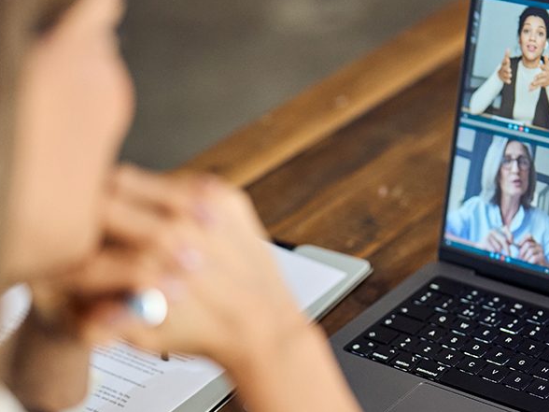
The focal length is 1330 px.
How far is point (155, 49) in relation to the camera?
374 centimetres

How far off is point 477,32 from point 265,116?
0.45 metres

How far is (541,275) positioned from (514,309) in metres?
0.04

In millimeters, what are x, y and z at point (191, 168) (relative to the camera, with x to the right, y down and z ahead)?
(-88, -40, 1433)

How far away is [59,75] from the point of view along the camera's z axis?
0.62 m

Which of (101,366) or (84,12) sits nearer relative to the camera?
(84,12)

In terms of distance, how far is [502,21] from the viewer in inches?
42.9

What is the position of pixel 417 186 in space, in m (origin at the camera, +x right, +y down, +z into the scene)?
(0.14, -0.02, 1.33)

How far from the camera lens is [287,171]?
1387mm

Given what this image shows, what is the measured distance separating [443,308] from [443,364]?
0.07 m

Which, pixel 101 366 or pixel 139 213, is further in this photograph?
pixel 101 366

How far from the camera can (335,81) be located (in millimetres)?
1538

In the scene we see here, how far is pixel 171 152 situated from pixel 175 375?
2.24 metres

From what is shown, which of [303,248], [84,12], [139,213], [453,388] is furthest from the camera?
[303,248]

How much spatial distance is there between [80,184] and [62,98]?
0.17 feet

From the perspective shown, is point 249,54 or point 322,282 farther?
point 249,54

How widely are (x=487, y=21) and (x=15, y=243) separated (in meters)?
0.57

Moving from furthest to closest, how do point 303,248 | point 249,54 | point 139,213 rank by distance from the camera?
point 249,54 → point 303,248 → point 139,213

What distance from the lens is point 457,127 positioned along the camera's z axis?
1.13 metres

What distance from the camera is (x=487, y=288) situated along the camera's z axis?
3.66 ft

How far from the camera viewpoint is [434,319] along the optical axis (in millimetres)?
1092

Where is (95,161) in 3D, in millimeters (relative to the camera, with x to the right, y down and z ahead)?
(-89, -22, 672)

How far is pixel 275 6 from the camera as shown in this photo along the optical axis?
3940 mm
